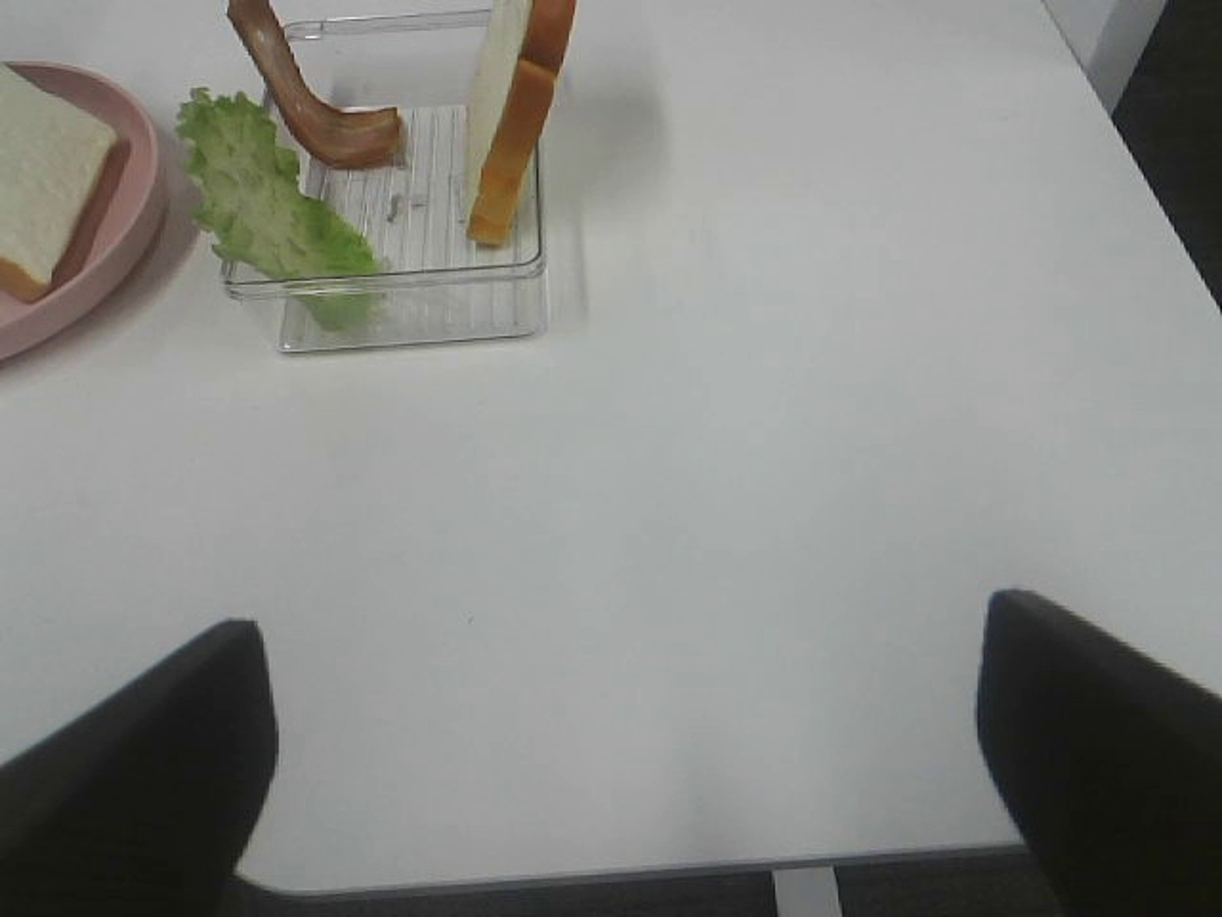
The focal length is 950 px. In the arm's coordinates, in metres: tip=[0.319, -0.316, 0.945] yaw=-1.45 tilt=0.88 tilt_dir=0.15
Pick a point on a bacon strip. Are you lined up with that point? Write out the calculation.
Bacon strip: at (340, 138)
Spot straight below the gripper: (614, 848)
Gap right in the picture ~ -0.137 m
Gap up in the picture ~ 0.335 m
Picture right, in the arm's axes = (cos(yaw), sin(yaw)) = (cos(-1.45), sin(-1.45)) = (0.121, -0.993)
Picture up, in the arm's axes = (-sin(yaw), cos(yaw)) = (0.993, 0.121)
Move = gap right * picture right + gap up * picture up = -0.137 * (0.121, -0.993) + 0.335 * (0.993, 0.121) = (0.316, 0.177) m
Goal = tip + move = (0.319, -0.316) + (0.316, 0.177) = (0.635, -0.139) m
Distance to move = sqrt(0.316**2 + 0.177**2) = 0.362 m
Lined up (within 0.02 m)? 0.362 >= 0.02, so no
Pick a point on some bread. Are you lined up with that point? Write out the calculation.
Bread: at (527, 29)
Spot straight below the gripper: (614, 848)
Gap right in the picture ~ -0.032 m
Gap up in the picture ~ 0.285 m
Picture right, in the arm's axes = (cos(yaw), sin(yaw)) = (cos(-1.45), sin(-1.45)) = (0.121, -0.993)
Picture up, in the arm's axes = (-sin(yaw), cos(yaw)) = (0.993, 0.121)
Move = gap right * picture right + gap up * picture up = -0.032 * (0.121, -0.993) + 0.285 * (0.993, 0.121) = (0.279, 0.066) m
Goal = tip + move = (0.319, -0.316) + (0.279, 0.066) = (0.598, -0.250) m
Distance to move = sqrt(0.279**2 + 0.066**2) = 0.287 m
Lined up (within 0.02 m)? 0.287 >= 0.02, so no
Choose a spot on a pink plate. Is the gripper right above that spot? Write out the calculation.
Pink plate: at (121, 220)
Spot straight below the gripper: (614, 848)
Gap right in the picture ~ -0.236 m
Gap up in the picture ~ 0.282 m
Picture right, in the arm's axes = (cos(yaw), sin(yaw)) = (cos(-1.45), sin(-1.45)) = (0.121, -0.993)
Picture up, in the arm's axes = (-sin(yaw), cos(yaw)) = (0.993, 0.121)
Move = gap right * picture right + gap up * picture up = -0.236 * (0.121, -0.993) + 0.282 * (0.993, 0.121) = (0.251, 0.268) m
Goal = tip + move = (0.319, -0.316) + (0.251, 0.268) = (0.570, -0.048) m
Distance to move = sqrt(0.251**2 + 0.268**2) = 0.367 m
Lined up (within 0.02 m)? 0.367 >= 0.02, so no
